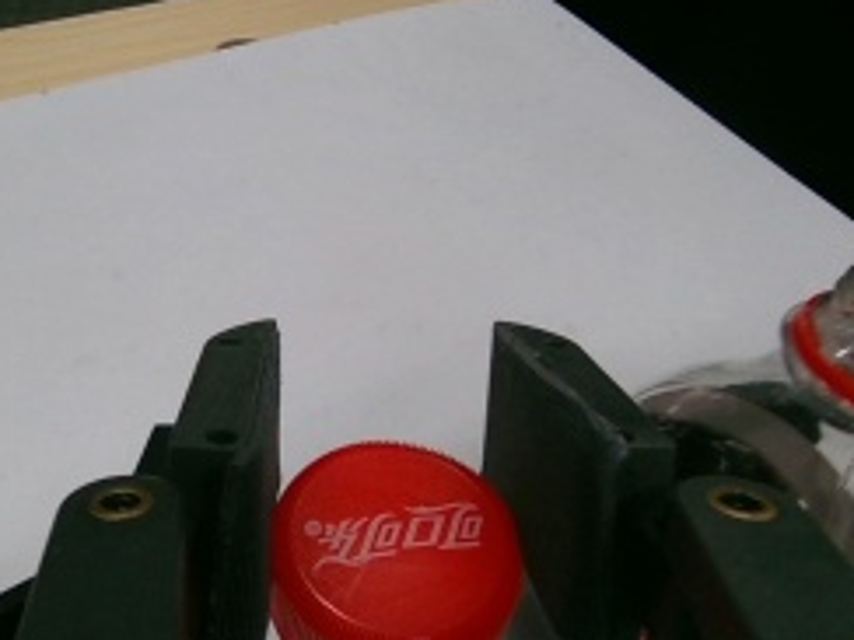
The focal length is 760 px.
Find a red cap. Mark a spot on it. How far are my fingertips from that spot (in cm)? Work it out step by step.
Where the fingertips would meet: at (400, 395), depth ≈ 11.2 cm
Red cap: at (397, 564), depth ≈ 9.0 cm
Ahead = object depth - fingertip depth = 9.0 - 11.2 = -2.2 cm
Right of the fingertips ≈ -0.2 cm
Down from the fingertips ≈ 2.0 cm
Total distance = √(ahead² + right² + down²) = √((-2.2)² + (-0.2)² + 2.0²) = 3.0 cm
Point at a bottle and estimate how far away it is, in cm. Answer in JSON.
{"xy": [803, 417], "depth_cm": 17.1}
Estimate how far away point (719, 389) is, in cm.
19.1
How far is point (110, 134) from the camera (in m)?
0.403
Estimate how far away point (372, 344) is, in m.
0.349
